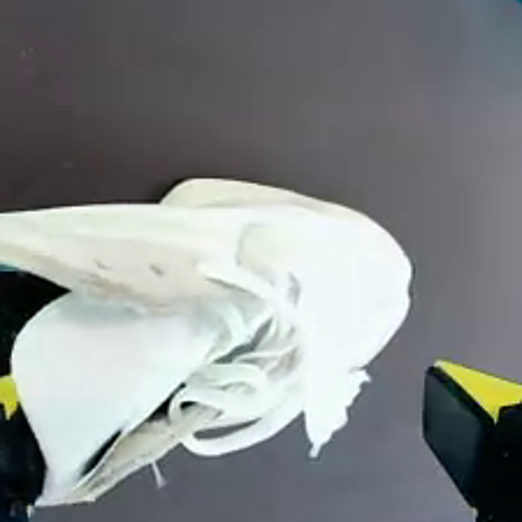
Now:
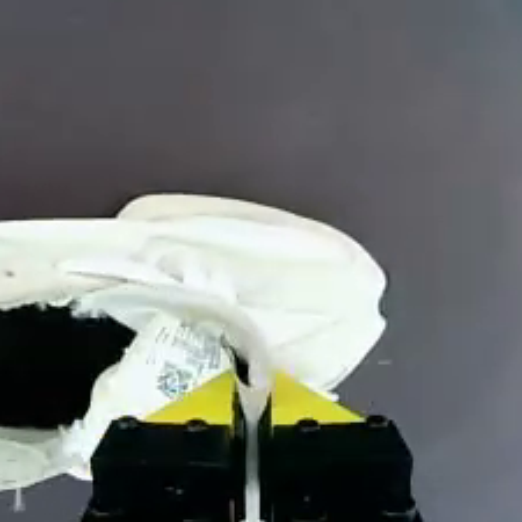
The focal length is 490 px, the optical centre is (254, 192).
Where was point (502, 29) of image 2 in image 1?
[481, 48]
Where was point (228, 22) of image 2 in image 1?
[263, 18]
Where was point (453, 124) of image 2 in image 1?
[440, 131]
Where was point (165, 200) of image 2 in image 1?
[212, 185]
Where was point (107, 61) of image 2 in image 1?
[151, 42]
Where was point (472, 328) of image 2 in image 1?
[445, 317]
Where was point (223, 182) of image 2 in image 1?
[252, 171]
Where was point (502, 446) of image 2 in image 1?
hidden
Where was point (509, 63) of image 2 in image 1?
[485, 80]
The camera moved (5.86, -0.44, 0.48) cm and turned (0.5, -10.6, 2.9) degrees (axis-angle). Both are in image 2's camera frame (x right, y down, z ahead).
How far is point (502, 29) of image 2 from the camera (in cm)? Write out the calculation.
In image 1: (481, 48)
Lens distortion: too large to triangulate
Estimated depth ≈ 30.9 cm
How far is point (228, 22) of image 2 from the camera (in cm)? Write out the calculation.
In image 1: (263, 18)
Lens distortion: too large to triangulate
Estimated depth ≈ 23.8 cm
